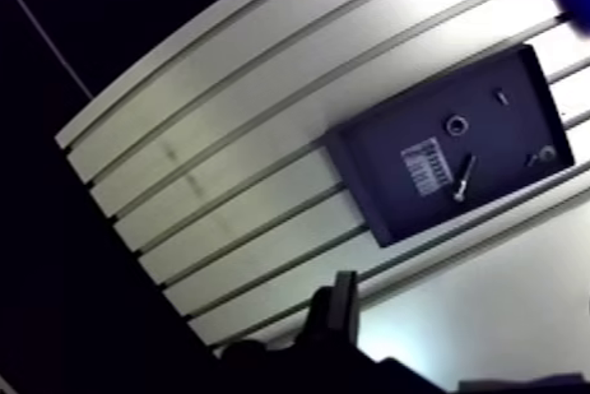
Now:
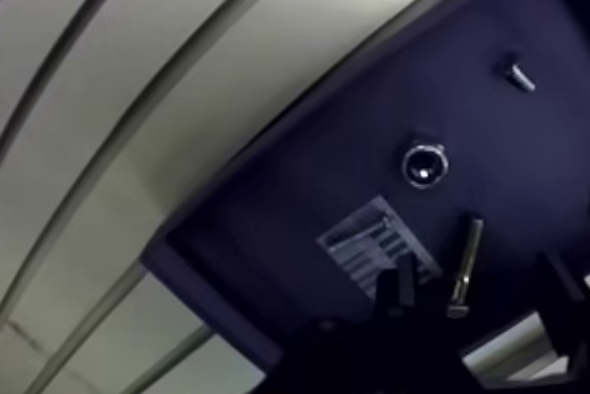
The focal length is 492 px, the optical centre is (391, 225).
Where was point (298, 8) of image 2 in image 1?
[419, 51]
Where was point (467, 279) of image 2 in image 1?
[465, 183]
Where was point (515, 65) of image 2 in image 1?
[500, 93]
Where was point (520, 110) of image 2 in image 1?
[499, 112]
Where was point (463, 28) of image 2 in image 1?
[482, 74]
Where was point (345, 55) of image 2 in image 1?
[433, 75]
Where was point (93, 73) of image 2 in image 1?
[316, 51]
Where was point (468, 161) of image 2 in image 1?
[475, 129]
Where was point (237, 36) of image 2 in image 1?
[390, 55]
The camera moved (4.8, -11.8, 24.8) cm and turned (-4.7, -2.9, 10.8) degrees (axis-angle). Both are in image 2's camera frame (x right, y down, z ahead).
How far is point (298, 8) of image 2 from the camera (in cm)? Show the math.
Match in image 1: (419, 51)
Lens distortion: too large to triangulate
Estimated depth ≈ 17.3 cm
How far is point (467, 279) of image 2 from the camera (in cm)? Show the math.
Match in image 1: (465, 183)
Lens distortion: small
With the camera's turn undone = (465, 183) rotated by (4.7, 2.9, -10.8) degrees = (478, 126)
Parallax in y = 126 - 279 = -153 px
Pixels from centre = 126 - 225 = -99 px
Depth = (focal length × move down - pixels from centre × move ahead) / parallax = (492 × (-11.8) - (-99) × 24.8) / (-153) = (-5805.6 - (-2455.2)) / (-153) = -3350.4 / (-153) = 21.9 cm
